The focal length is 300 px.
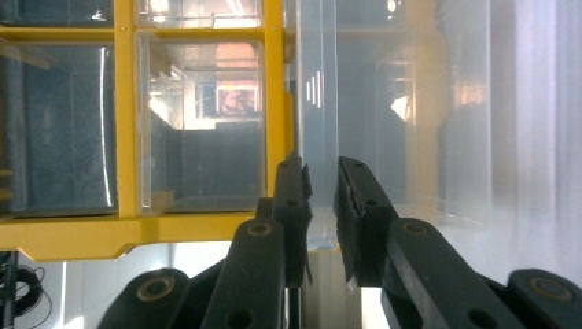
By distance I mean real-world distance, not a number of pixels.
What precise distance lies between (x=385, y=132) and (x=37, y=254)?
229 mm

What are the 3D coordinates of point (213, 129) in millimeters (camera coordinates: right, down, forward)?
(-54, -24, 209)

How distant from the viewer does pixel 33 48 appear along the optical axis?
7.70 inches

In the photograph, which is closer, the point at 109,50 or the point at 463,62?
the point at 463,62

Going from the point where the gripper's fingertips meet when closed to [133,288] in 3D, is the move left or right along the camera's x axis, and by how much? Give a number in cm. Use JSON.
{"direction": "left", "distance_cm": 4.0}

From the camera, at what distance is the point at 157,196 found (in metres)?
0.194

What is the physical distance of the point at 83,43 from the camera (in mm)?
198

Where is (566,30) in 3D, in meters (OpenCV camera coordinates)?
(0.108, -0.052, 0.116)

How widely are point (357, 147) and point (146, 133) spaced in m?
0.138

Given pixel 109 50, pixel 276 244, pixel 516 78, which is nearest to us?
pixel 276 244

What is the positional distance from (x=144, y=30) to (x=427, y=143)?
0.643 feet

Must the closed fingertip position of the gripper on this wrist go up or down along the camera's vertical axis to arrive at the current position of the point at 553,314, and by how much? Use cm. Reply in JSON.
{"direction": "down", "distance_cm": 1.8}

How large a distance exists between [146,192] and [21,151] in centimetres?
8.5

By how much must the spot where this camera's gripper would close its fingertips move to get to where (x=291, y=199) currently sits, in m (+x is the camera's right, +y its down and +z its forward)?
(-0.010, 0.003, -0.034)

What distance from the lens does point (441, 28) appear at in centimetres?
18.9

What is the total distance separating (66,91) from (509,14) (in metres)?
0.259

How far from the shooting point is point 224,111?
20.6cm

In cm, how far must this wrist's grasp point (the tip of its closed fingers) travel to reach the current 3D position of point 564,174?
9.8

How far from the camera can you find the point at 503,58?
14.5 cm

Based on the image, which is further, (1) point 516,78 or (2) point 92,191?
(2) point 92,191

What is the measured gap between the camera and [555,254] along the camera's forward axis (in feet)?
0.397

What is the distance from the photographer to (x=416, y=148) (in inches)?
7.69

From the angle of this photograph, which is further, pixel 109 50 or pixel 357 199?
pixel 109 50

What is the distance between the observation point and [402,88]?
0.632 feet

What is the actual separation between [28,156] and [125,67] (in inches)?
3.40

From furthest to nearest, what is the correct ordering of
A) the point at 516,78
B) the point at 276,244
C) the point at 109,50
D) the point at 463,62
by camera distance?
the point at 109,50 → the point at 463,62 → the point at 516,78 → the point at 276,244

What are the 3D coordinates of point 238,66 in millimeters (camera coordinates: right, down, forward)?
(-36, -68, 208)
